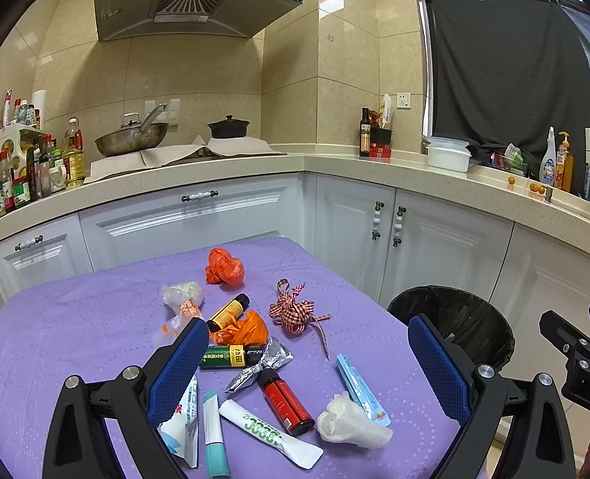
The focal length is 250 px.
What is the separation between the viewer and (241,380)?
0.641ft

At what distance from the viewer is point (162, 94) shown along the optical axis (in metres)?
0.953

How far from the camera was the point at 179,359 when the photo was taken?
0.259 ft

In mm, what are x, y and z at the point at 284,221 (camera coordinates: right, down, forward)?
(-40, -71, 956)

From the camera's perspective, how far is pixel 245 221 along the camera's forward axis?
849 mm

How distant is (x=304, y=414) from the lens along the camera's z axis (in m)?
0.162

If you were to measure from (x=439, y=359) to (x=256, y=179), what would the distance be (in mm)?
817

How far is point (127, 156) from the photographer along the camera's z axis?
683 mm

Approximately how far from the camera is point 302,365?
0.237 metres

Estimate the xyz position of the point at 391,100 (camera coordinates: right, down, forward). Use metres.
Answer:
(0.497, -0.745, 1.087)

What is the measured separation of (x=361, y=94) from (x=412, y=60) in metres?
0.353

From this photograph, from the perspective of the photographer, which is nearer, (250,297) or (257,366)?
(257,366)

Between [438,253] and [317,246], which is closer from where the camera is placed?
[438,253]

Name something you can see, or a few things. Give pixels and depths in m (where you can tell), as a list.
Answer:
- checked ribbon (292, 311): 0.270 m
- orange bag (224, 267): 0.367 m
- pot (228, 128): 0.950 m
- purple tablecloth (63, 331)
- white tube (270, 432): 0.152 m
- blue sachet (361, 383): 0.197 m

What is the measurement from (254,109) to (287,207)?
75.0 cm

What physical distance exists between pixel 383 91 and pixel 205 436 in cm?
147.8

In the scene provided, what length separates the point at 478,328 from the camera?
39.9 centimetres
